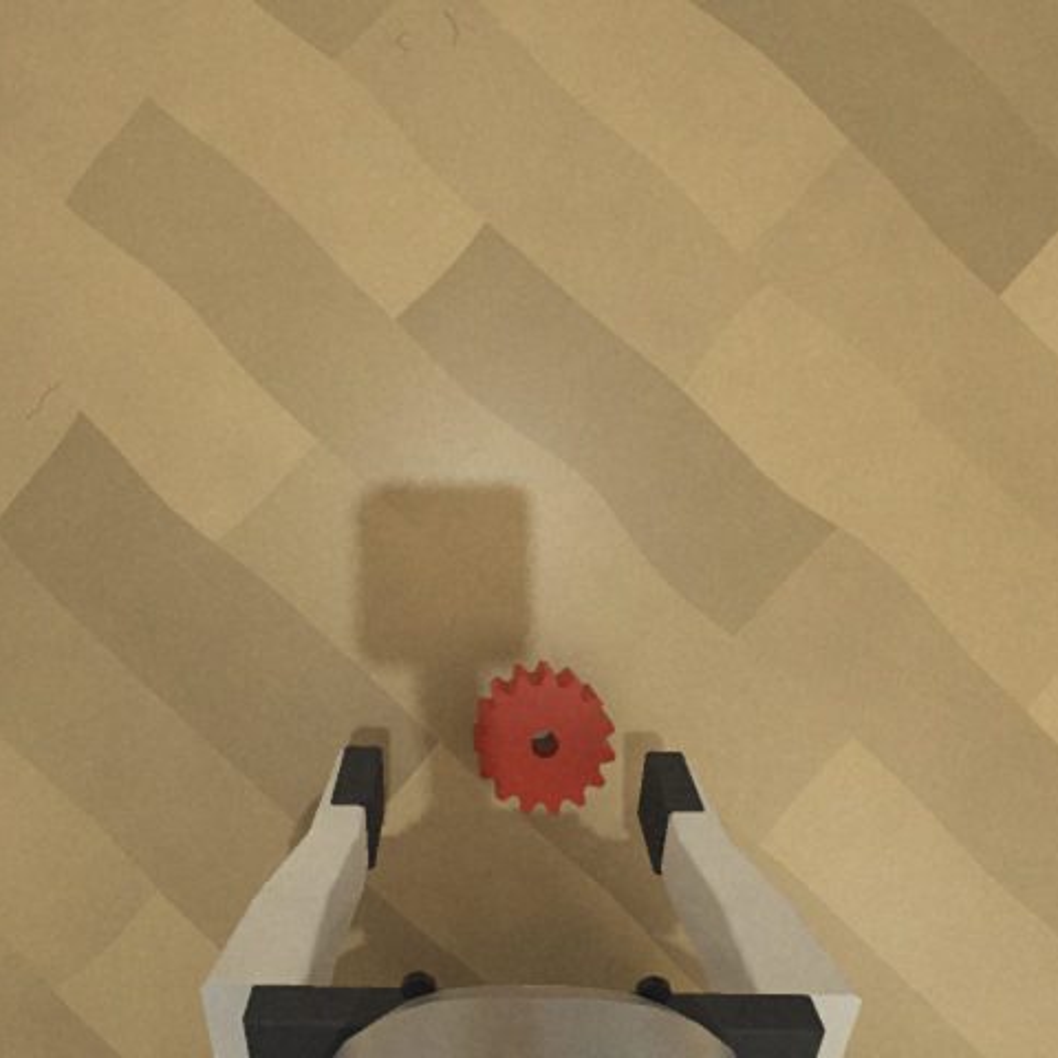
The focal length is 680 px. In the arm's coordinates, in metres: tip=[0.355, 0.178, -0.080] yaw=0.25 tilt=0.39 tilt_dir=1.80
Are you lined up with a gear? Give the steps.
Gear: pixel (549, 757)
Going straight down, the gripper lands at: (511, 774)
Offset right in the picture: about 0.009 m
Offset up in the picture: about 0.004 m
Picture right, in the arm's axes = (cos(yaw), sin(yaw)) = (cos(0.25), sin(0.25)) = (0.969, 0.247)
Picture up, in the arm's axes = (-sin(yaw), cos(yaw)) = (-0.247, 0.969)
Move = offset right * picture right + offset up * picture up = 0.009 * (0.969, 0.247) + 0.004 * (-0.247, 0.969) = (0.008, 0.006) m
Target = tip + move = (0.355, 0.178) + (0.008, 0.006) = (0.363, 0.184) m
Length of the move = sqrt(0.008^2 + 0.006^2) = 0.010 m
Lined up (within 0.02 m)? 0.010 < 0.02, so yes
